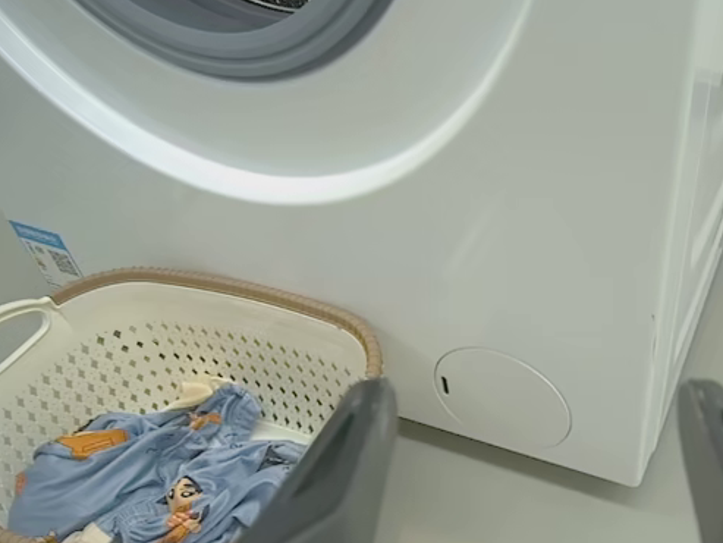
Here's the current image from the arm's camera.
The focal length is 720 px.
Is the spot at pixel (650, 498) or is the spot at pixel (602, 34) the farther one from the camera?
the spot at pixel (650, 498)

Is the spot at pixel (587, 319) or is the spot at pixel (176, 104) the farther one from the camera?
the spot at pixel (176, 104)

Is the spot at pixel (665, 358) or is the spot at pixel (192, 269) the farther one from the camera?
the spot at pixel (192, 269)

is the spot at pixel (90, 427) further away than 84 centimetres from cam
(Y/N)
N

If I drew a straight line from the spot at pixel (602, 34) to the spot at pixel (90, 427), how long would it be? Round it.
about 46 centimetres

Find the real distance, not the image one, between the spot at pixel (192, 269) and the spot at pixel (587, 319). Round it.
about 33 centimetres

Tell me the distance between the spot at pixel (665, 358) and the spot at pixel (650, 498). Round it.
about 14 centimetres

